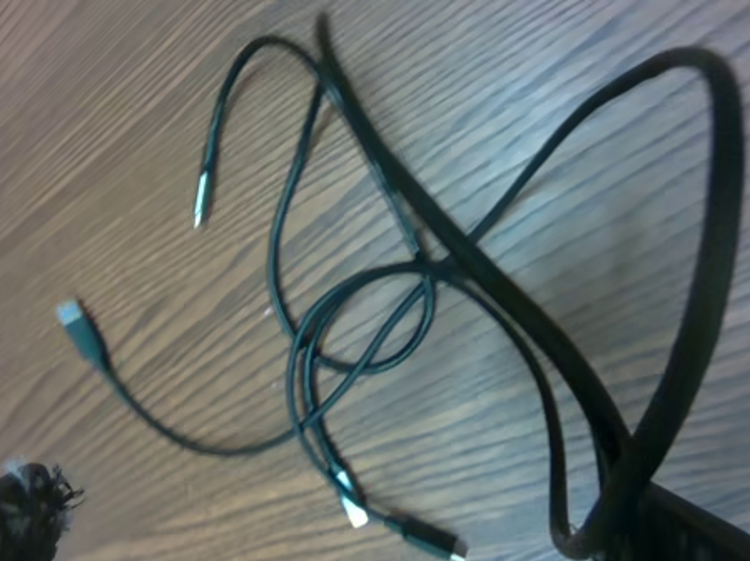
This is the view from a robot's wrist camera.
> Is the fingertip distance to the small connector at pixel (420, 533) shorter than 50 centimeters? Answer yes or no.
yes
